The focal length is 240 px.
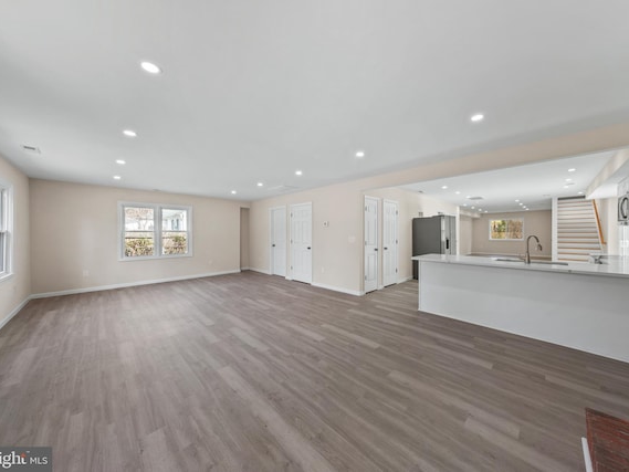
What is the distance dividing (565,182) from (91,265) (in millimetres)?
10962

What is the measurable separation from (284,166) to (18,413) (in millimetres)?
3809

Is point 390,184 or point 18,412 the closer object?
point 18,412

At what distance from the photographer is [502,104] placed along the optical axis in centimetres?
206

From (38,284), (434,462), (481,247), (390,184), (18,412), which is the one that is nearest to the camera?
(434,462)

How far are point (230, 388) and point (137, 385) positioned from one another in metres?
0.86

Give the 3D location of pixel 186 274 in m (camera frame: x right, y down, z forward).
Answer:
(-3.68, 1.12, 7.24)

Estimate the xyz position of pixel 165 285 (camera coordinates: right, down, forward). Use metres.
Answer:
(-3.80, 1.28, 6.45)

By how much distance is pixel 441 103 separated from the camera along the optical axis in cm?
209

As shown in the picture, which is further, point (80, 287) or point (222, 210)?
point (222, 210)

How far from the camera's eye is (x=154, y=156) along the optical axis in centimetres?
376

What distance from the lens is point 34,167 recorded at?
14.6ft

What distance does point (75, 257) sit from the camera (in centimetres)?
574

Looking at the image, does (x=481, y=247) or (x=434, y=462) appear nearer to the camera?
(x=434, y=462)

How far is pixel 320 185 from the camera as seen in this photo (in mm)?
5743

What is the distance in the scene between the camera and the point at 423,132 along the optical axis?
2.68 metres

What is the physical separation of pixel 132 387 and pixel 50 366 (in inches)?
44.9

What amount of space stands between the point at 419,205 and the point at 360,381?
6.14 m

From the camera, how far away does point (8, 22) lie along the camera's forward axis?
4.76ft

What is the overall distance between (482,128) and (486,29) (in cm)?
149

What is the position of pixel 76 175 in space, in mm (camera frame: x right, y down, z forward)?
(-4583, -1190, 4978)

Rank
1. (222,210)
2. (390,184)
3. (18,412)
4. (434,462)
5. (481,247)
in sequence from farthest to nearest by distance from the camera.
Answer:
(481,247), (222,210), (390,184), (18,412), (434,462)

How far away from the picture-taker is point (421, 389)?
2028 mm
